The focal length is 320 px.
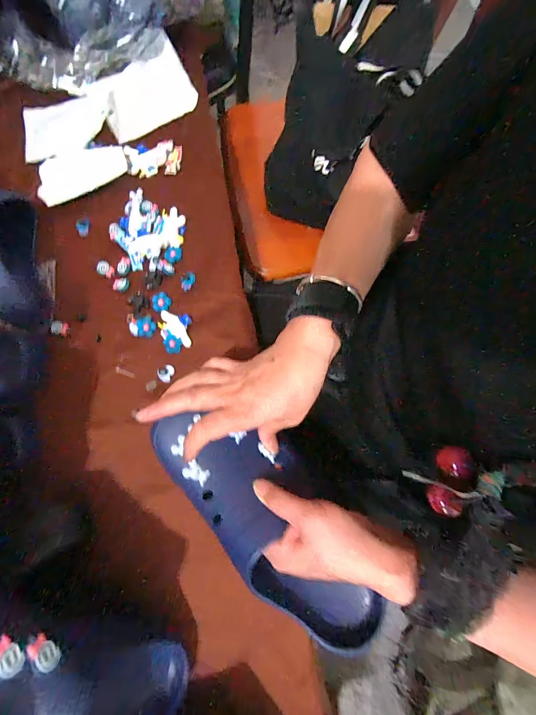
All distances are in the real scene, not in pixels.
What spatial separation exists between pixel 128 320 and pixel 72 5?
0.485m

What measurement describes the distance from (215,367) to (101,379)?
0.594ft

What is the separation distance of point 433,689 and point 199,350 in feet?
2.610

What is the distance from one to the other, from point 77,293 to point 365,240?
372 millimetres

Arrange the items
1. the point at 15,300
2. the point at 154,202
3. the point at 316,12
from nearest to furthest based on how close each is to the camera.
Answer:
the point at 15,300 → the point at 154,202 → the point at 316,12

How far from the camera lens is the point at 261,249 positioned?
0.647 metres

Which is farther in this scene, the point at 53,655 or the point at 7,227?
the point at 7,227

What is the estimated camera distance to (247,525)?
0.962ft

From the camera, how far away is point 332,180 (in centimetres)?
59.8

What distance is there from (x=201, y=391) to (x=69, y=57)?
0.614 m

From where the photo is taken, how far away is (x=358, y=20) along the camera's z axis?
1.760ft

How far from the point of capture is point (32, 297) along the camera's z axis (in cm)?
39.1

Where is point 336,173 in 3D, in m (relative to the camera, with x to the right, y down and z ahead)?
(0.121, -0.335, 0.582)

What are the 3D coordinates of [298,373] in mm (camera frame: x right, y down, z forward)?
(25, 14, 284)

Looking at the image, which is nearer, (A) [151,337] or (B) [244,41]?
(A) [151,337]

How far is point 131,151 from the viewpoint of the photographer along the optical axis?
1.499 feet

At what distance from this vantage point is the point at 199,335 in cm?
41.3

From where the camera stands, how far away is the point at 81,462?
356 mm

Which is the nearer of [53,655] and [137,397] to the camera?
[53,655]

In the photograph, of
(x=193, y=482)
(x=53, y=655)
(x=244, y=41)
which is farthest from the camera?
(x=244, y=41)

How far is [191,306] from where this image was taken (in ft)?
1.378

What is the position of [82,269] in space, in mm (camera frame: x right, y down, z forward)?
(-266, -125, 427)

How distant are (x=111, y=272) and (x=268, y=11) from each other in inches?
63.08
